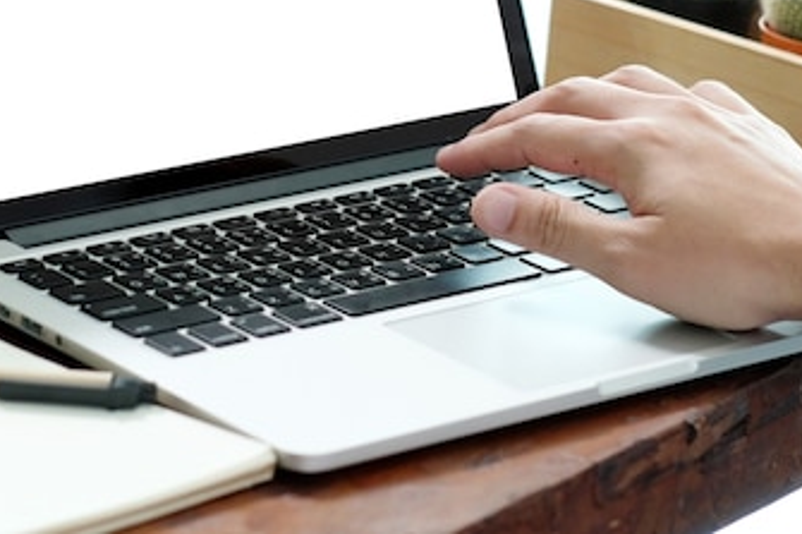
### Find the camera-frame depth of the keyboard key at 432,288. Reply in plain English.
Roughly 1.37 metres.

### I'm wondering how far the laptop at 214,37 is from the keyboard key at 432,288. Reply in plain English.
About 0.16 metres apart.

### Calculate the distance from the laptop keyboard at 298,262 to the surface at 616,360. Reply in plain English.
My estimate is 0.14 metres.

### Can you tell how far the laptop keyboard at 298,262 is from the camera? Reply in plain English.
1.38 metres or so.

